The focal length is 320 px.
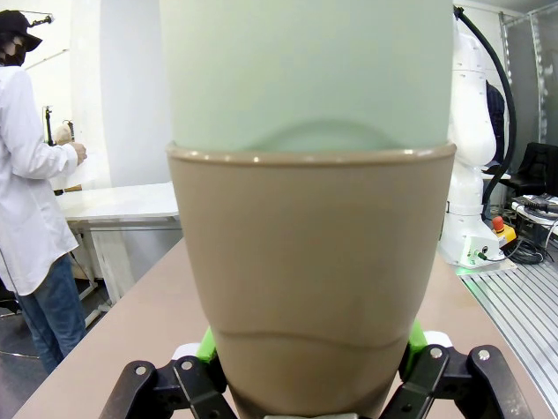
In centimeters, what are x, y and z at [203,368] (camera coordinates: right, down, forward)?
(-2.4, 5.0, 9.1)

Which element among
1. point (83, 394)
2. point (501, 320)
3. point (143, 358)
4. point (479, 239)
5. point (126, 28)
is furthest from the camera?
point (126, 28)

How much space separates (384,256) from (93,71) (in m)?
2.16

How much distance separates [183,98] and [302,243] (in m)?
0.04

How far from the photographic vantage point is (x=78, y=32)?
1.54 metres

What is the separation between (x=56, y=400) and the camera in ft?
0.87

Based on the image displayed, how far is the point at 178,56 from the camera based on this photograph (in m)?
0.06

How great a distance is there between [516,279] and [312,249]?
924mm

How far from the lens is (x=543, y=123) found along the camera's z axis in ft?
9.63

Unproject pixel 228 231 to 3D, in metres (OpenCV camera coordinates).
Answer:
(-0.010, 0.005, 0.066)

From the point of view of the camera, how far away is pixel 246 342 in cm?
7.9

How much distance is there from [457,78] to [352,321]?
2.791 feet

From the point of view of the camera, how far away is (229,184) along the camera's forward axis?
6.2 centimetres

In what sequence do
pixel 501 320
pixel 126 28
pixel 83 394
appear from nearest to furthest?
pixel 83 394
pixel 501 320
pixel 126 28

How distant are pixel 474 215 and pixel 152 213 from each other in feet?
3.46

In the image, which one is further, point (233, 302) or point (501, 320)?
point (501, 320)

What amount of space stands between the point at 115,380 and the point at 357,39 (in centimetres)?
41.5

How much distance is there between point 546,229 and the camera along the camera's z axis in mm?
811

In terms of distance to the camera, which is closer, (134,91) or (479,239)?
(479,239)

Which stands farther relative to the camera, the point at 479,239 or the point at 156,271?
the point at 479,239

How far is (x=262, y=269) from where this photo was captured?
67mm

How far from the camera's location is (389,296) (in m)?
0.07

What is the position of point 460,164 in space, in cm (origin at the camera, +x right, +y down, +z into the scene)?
(49.2, -12.4, 76.8)
